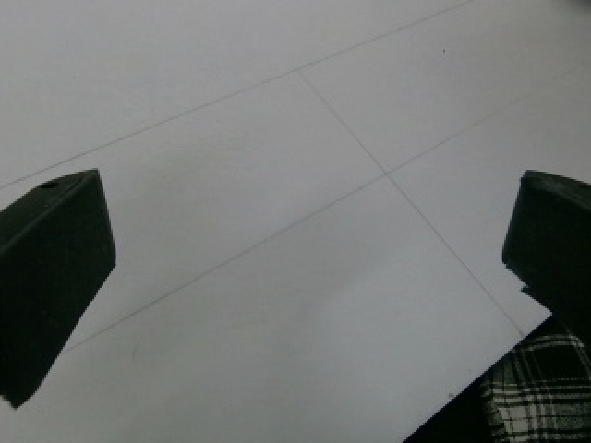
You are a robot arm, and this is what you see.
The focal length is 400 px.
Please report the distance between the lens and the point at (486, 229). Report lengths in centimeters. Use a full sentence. The point at (486, 229) lies at roughly 22.4 centimetres from the camera.
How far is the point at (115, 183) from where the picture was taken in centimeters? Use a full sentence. The point at (115, 183) appears at a camera distance of 20.7 centimetres.
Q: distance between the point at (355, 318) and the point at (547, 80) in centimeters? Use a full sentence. Between the point at (355, 318) and the point at (547, 80), the distance is 22.9 centimetres.
